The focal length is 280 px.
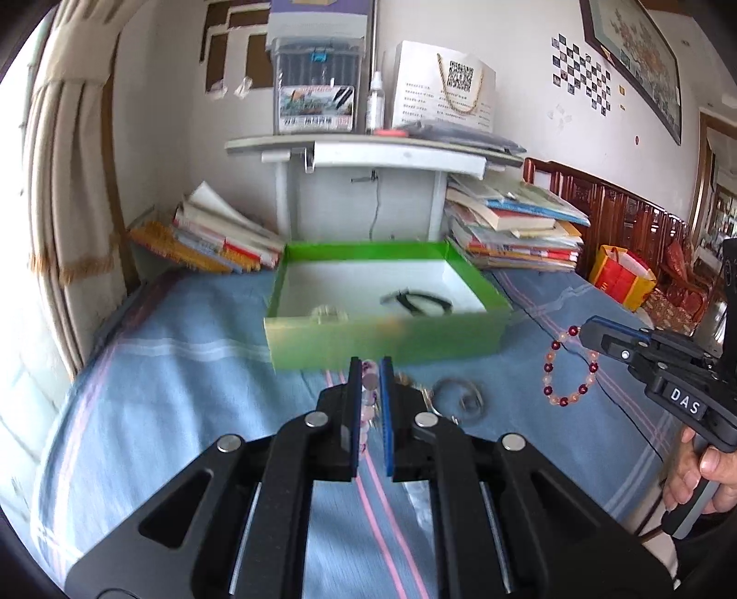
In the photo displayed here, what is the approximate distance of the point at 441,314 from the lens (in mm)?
285

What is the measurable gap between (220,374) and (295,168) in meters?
0.461

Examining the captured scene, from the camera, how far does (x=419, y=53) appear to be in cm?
38.8

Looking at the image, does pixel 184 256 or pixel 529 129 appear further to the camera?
pixel 529 129

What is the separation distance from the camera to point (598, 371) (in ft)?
0.971

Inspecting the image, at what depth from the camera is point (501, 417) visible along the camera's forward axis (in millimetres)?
254

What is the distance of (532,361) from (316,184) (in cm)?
54.3

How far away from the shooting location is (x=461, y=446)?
0.199ft

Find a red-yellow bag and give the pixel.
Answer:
[622, 277]

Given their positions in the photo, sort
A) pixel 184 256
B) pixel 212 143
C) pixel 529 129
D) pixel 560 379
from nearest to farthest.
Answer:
pixel 560 379 < pixel 184 256 < pixel 212 143 < pixel 529 129

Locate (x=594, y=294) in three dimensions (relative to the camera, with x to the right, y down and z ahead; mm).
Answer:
(503, 5, 480)

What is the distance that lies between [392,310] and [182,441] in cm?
32.0

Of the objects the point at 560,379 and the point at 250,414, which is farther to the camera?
the point at 560,379

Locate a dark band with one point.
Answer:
[419, 302]

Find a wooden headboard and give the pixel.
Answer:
[613,208]

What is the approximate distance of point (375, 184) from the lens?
2.060ft

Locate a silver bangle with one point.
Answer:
(461, 396)

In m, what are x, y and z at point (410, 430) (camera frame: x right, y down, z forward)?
(0.012, 0.040, 0.074)

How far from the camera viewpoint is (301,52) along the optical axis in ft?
1.060

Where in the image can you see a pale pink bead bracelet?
[369, 385]

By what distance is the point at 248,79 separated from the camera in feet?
1.415

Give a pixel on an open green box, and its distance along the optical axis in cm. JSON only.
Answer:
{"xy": [369, 341], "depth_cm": 29.0}

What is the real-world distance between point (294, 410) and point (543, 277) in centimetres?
54.2
